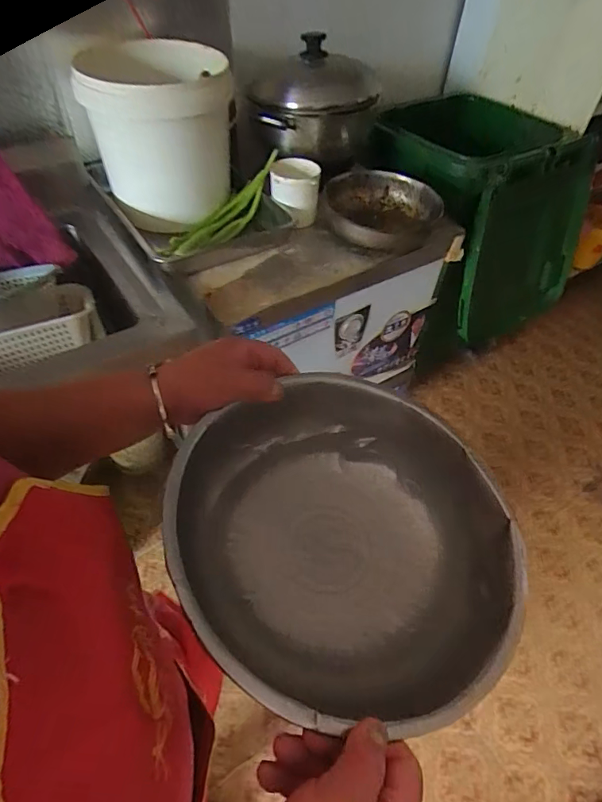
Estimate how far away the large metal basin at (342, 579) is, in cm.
41.7
